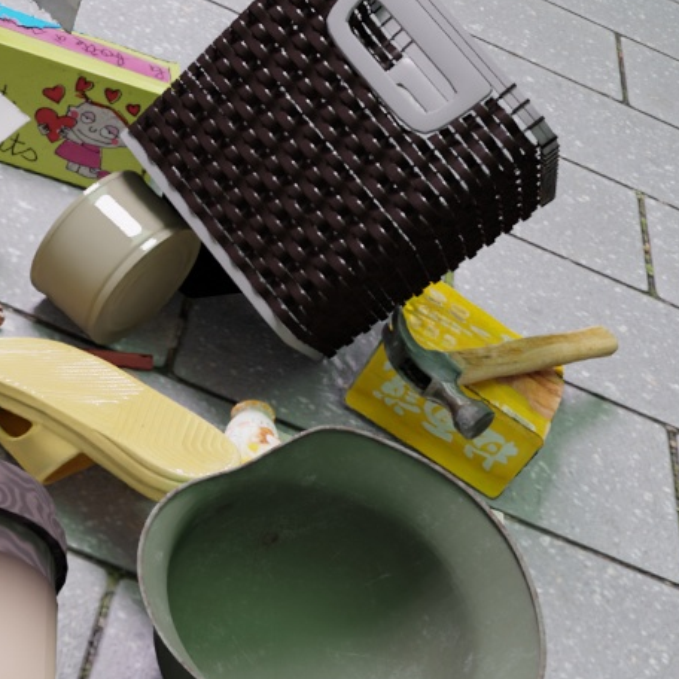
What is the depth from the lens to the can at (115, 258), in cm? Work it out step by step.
Edge pixels: (167, 202), (63, 313)
Physical size parallel to the image plane ~ 12.5 cm
Apparent size = sqrt((167 - 63)**2 + (313 - 202)**2) = 152 px
Focal length ~ 1370 px
Depth = focal length * physical size / apparent size = 1370 * 12.5 / 152 = 112.7 cm
